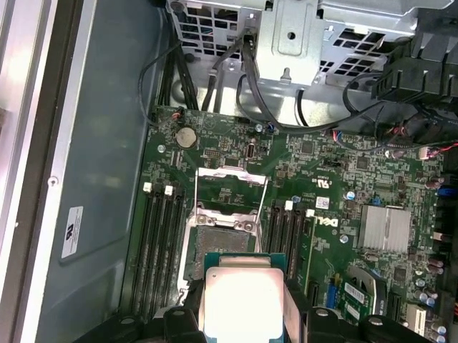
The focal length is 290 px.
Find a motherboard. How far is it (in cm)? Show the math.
Location: (227, 184)
Edge pixels: (134, 209), (431, 251)
Size in the image = √((431 - 134)² + (251 - 209)²) = 300 px
Actual size ≈ 30.1 cm
Depth = focal length × actual size / size in the image = 290 × 30.1 / 300 = 29.1 cm
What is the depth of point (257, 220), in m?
0.277
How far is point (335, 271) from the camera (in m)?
0.282
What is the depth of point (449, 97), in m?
0.220
